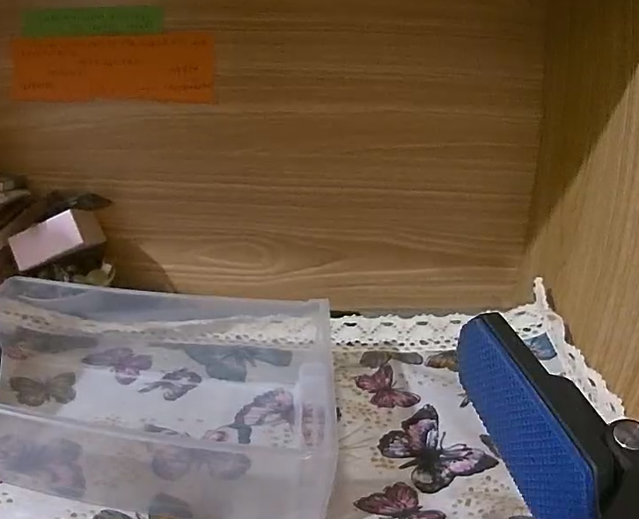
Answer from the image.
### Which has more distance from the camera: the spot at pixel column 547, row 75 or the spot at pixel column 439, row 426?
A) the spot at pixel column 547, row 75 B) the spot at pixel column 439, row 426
A

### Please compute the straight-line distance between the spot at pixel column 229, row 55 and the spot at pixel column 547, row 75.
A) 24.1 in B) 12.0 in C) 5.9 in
B

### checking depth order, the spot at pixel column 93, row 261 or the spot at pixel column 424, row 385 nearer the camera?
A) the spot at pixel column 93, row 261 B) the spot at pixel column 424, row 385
B

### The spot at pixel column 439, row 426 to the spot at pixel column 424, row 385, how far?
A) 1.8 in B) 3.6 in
A

